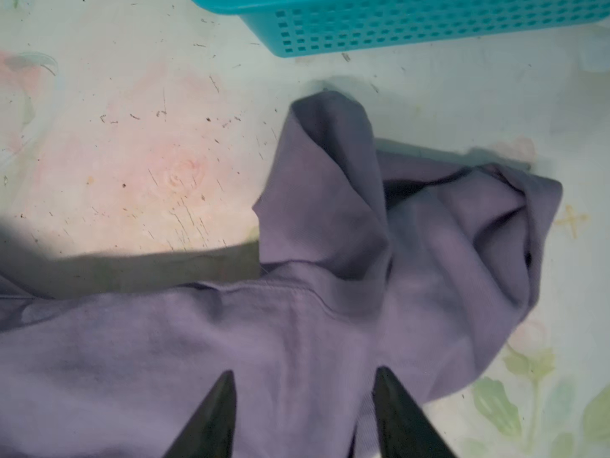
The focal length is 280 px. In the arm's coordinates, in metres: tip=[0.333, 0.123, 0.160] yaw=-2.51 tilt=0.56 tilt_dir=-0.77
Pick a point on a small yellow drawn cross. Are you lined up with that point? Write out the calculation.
Small yellow drawn cross: pixel (571, 220)
Spot straight below the gripper: (311, 315)
Offset right in the image ≈ 0.208 m
Offset up in the image ≈ 0.059 m
Image right, in the arm's axes = (cos(yaw), sin(yaw)) = (cos(-2.51), sin(-2.51)) = (-0.807, -0.590)
Image up, in the arm's axes = (-sin(yaw), cos(yaw)) = (0.590, -0.807)
Move = offset right × image right + offset up × image up = 0.208 × (-0.807, -0.590) + 0.059 × (0.590, -0.807) = (-0.133, -0.170) m
New position = tip + move = (0.333, 0.123) + (-0.133, -0.170) = (0.200, -0.047) m
Length of the move = √((-0.133)² + (-0.170)²) = 0.216 m
Lined up (within 0.02 m)? 0.216 ≥ 0.02, so no
